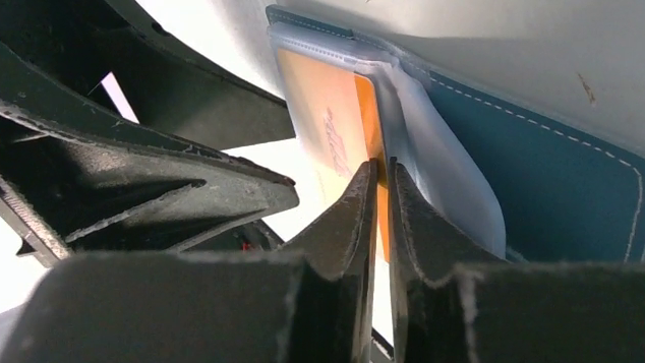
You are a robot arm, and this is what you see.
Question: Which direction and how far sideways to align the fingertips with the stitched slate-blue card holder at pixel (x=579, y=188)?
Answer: 4.4 centimeters to the right.

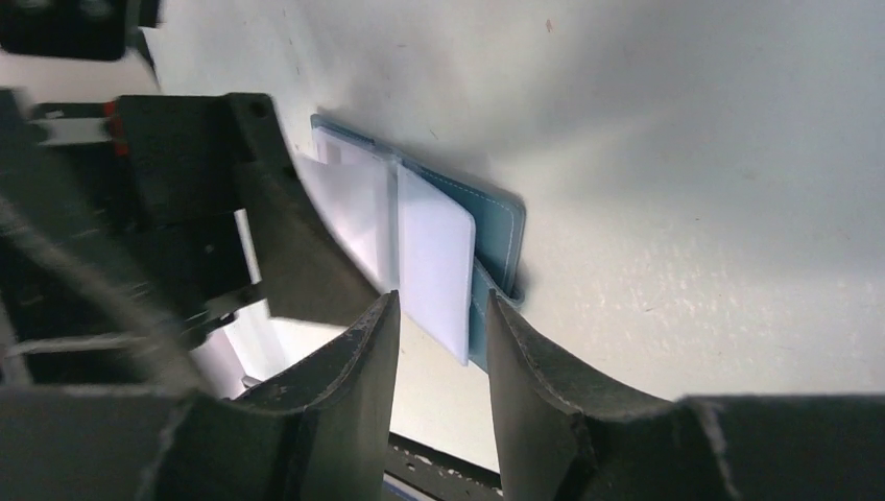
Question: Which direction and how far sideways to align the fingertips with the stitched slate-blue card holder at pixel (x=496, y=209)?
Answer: 2.3 centimeters to the right.

